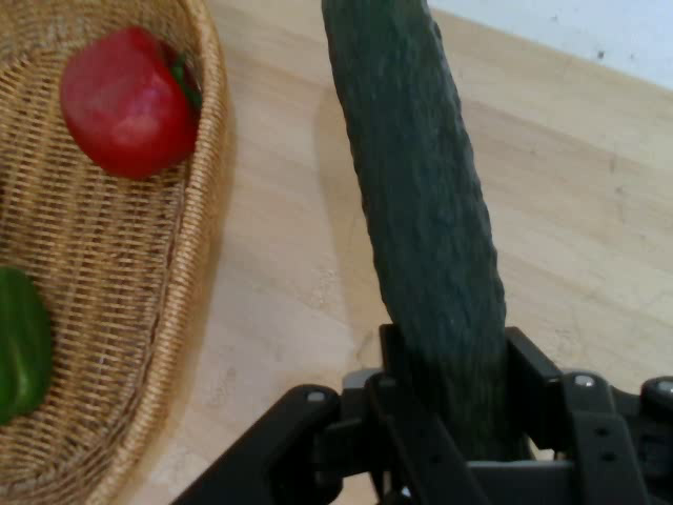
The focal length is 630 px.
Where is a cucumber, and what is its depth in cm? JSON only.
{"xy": [421, 211], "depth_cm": 16.2}
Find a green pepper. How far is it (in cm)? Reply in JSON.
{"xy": [21, 342], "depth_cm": 32.9}
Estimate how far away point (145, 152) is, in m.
0.322
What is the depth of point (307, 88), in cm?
38.5
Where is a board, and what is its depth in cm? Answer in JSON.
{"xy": [589, 242], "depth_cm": 33.4}
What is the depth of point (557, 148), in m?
0.350
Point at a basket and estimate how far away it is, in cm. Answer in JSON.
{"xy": [200, 263], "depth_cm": 30.6}
